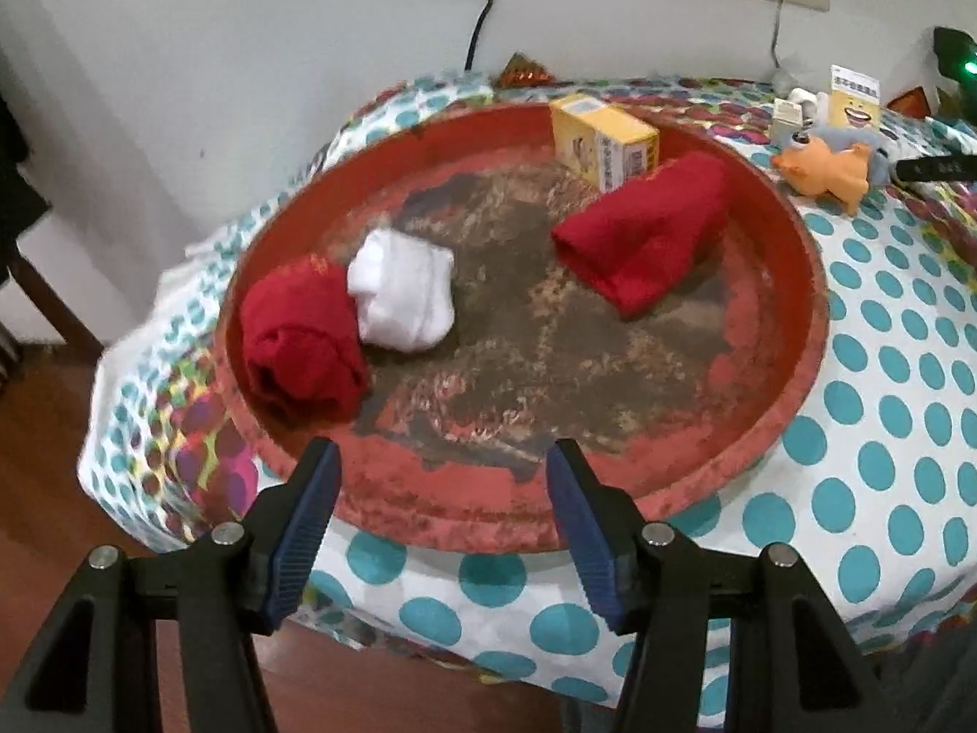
is the white roll over 1 inch wide
Yes
Which of the yellow box and the white roll is at the greater distance from the camera?
The yellow box
Depth of the red tray from the viewer? Round it.
5 inches
